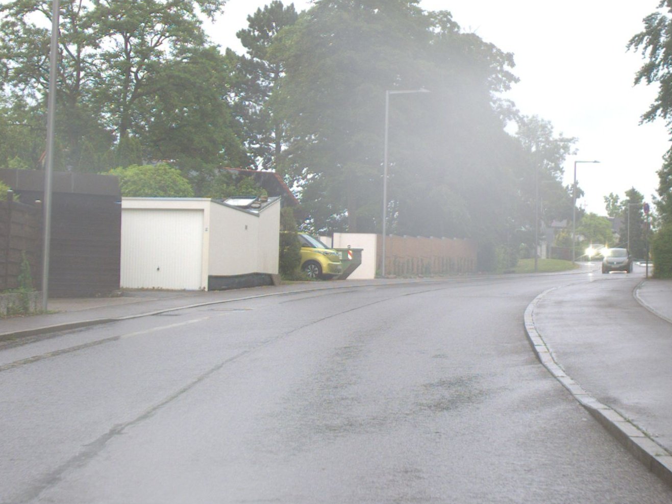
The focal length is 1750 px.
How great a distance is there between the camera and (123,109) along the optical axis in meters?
74.6

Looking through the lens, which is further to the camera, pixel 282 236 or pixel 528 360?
pixel 282 236

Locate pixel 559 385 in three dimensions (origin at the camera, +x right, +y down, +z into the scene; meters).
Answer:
(2.31, 1.37, 18.11)

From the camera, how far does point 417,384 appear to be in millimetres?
18041

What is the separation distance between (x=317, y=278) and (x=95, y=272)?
19119mm

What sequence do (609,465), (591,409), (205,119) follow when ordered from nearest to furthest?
1. (609,465)
2. (591,409)
3. (205,119)

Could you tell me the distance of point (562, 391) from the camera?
1740cm

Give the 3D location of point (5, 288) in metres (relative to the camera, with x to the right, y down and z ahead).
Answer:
(-5.68, 0.64, 29.99)

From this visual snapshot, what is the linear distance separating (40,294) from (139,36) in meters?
46.0

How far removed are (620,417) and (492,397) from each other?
8.19 ft

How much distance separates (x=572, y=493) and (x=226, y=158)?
68.1 metres

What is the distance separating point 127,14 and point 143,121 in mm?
4722

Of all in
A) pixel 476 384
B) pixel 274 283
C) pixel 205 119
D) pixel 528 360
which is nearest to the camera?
pixel 476 384

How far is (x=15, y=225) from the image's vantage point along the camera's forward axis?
30.5 metres

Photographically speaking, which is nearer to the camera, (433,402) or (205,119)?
(433,402)

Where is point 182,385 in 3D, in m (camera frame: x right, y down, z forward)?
(-1.57, 1.36, 17.84)

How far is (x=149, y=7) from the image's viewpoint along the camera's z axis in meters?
74.7

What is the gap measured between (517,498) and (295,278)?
1853 inches

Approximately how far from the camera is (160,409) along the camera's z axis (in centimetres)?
1551

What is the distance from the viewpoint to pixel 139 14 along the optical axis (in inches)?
2949

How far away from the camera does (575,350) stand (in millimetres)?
22152

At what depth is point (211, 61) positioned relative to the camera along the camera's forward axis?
251ft

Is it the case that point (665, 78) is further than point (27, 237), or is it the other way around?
point (665, 78)
